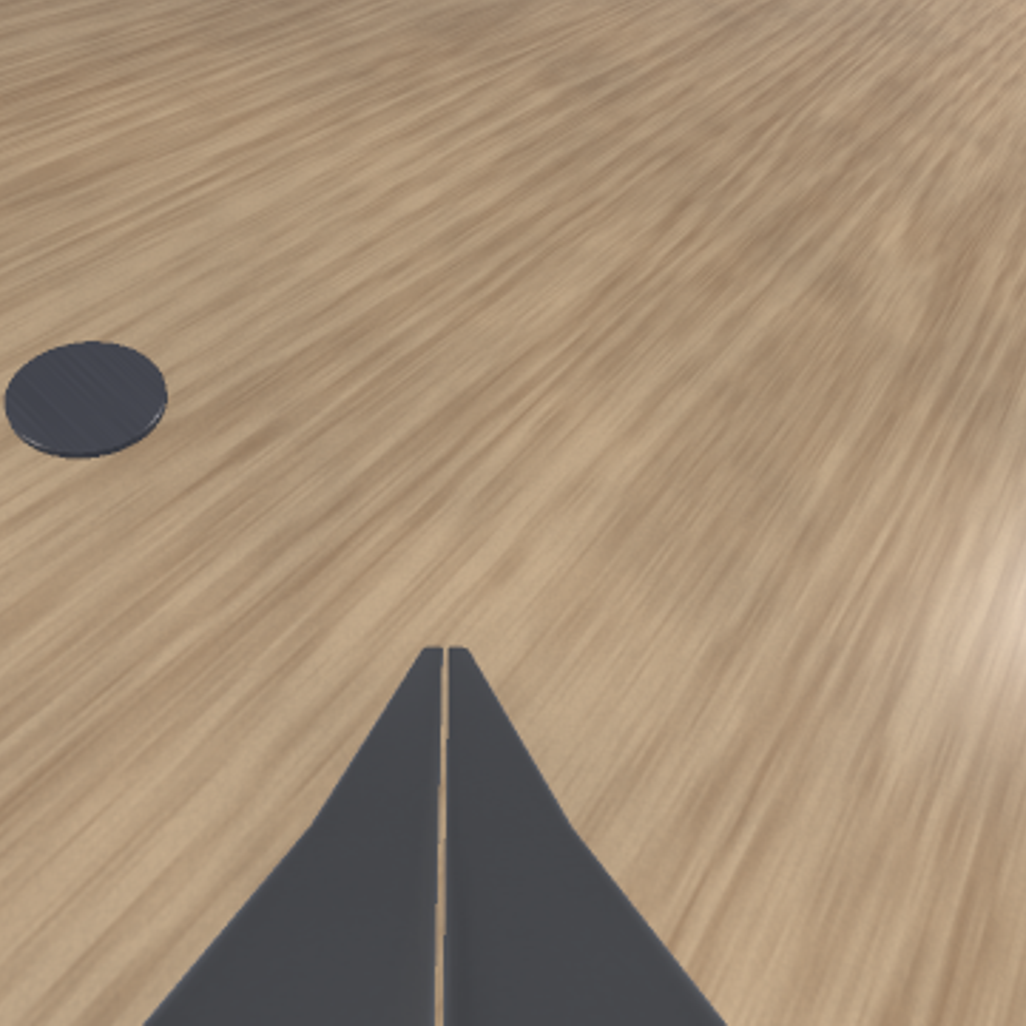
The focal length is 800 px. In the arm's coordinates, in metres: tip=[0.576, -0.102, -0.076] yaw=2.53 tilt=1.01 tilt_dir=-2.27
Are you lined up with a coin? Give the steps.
Coin: pixel (86, 399)
Going straight down, the gripper lands at: (435, 684)
Gap right in the picture ≈ -0.062 m
Gap up in the picture ≈ 0.046 m
Picture right, in the arm's axes = (cos(yaw), sin(yaw)) = (cos(2.53), sin(2.53)) = (-0.819, 0.574)
Picture up, in the arm's axes = (-sin(yaw), cos(yaw)) = (-0.574, -0.819)
Move = gap right * picture right + gap up * picture up = -0.062 * (-0.819, 0.574) + 0.046 * (-0.574, -0.819) = (0.024, -0.073) m
Goal = tip + move = (0.576, -0.102) + (0.024, -0.073) = (0.600, -0.175) m
Length of the move = sqrt(0.024^2 + (-0.073)^2) = 0.077 m
Lined up (within 0.02 m)? 0.077 >= 0.02, so no
